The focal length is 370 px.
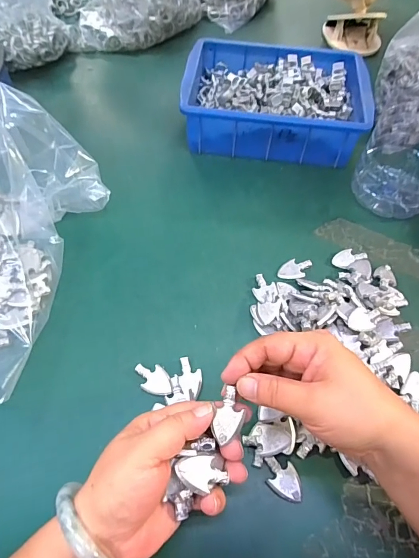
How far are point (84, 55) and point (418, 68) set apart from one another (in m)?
0.53

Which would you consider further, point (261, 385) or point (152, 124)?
point (152, 124)

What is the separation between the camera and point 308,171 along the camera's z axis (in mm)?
499

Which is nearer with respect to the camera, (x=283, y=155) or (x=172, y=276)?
(x=172, y=276)

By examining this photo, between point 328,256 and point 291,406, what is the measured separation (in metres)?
0.24

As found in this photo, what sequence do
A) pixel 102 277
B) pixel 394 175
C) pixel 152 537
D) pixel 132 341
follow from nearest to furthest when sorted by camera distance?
pixel 152 537 < pixel 132 341 < pixel 102 277 < pixel 394 175

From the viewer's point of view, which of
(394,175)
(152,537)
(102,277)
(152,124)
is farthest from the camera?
(152,124)

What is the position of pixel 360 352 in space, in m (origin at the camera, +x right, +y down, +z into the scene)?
(0.143, 0.069, 0.344)

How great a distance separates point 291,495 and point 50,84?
26.00 inches

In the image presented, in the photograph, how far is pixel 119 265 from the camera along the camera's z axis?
0.41 meters

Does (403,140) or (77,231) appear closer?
(77,231)

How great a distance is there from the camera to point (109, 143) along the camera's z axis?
1.714ft

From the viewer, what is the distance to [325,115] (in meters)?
0.48

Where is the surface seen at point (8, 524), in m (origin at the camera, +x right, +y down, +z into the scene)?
(-0.155, 0.190, 0.282)

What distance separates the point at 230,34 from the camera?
0.69 metres

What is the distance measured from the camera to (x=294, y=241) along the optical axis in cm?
43.8

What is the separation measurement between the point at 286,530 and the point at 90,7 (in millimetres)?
823

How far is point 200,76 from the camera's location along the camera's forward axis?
551 mm

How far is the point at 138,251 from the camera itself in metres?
0.42

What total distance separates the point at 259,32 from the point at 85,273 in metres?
0.63

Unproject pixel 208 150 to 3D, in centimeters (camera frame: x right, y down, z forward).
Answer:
(-0.1, -17.8, 50.6)

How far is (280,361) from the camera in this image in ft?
0.82

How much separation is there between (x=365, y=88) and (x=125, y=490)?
53.1 centimetres
